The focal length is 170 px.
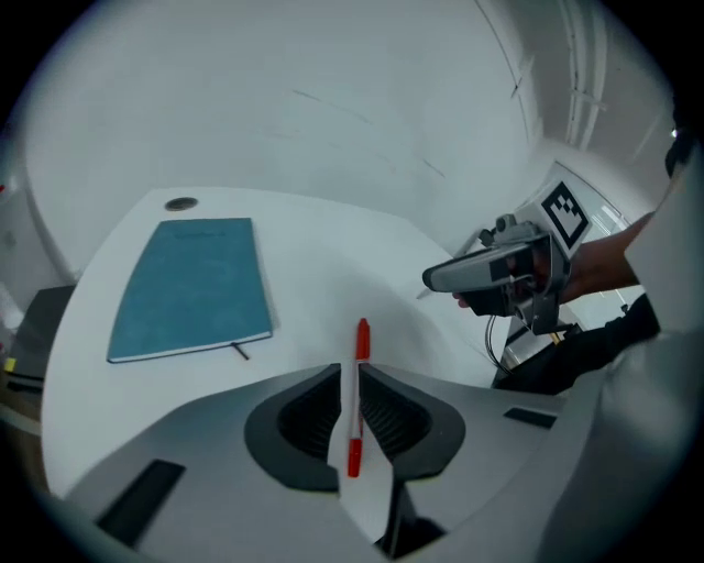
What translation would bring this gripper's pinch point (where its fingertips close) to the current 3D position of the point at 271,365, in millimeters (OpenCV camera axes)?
(-71, 12, 4)

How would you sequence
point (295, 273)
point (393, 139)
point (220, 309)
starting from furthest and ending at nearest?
point (393, 139), point (295, 273), point (220, 309)

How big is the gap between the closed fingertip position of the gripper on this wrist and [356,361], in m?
0.041

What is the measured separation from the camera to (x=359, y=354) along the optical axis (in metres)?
0.149

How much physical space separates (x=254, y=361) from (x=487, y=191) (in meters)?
2.059

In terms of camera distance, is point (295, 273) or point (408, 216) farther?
point (408, 216)

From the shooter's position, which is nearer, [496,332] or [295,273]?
[295,273]

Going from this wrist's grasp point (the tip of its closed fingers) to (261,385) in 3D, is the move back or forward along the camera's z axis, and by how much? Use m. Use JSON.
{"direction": "back", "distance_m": 0.037}

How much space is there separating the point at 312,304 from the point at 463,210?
5.508 feet

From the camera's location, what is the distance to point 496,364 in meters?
0.214

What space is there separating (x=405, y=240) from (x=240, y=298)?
0.462m

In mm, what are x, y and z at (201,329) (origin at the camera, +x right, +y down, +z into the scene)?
(-116, 36, 100)

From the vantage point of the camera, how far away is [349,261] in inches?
10.58

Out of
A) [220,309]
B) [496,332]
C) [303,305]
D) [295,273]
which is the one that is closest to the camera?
[220,309]

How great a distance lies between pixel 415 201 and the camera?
947mm

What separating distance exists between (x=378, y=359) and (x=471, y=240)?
2.353 m

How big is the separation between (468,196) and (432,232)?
47.2 centimetres

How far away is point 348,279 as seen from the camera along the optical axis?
232mm

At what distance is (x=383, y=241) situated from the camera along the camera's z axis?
39.8 cm

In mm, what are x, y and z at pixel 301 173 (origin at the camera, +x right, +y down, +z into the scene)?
(-191, -420, 553)

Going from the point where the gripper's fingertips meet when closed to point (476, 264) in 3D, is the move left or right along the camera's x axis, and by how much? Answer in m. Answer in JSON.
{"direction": "right", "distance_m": 0.103}

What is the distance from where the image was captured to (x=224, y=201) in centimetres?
26.9

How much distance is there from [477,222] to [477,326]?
76.80 inches

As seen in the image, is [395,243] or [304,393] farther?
[395,243]

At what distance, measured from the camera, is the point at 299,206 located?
372mm

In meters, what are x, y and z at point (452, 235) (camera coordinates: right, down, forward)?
(1.020, -0.476, 1.498)

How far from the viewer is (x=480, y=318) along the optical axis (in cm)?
31.2
